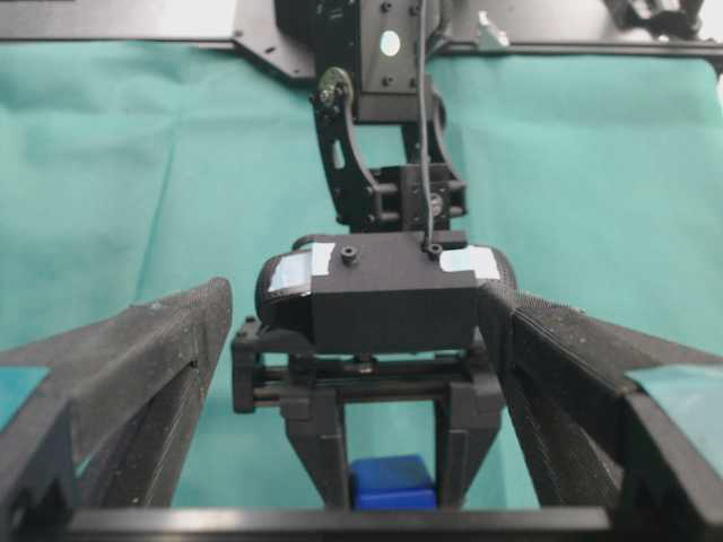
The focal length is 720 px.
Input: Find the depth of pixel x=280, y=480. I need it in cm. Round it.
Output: 40 centimetres
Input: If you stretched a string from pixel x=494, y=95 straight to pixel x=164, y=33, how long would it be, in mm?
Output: 301 millimetres
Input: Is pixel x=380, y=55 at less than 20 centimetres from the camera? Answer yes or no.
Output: No
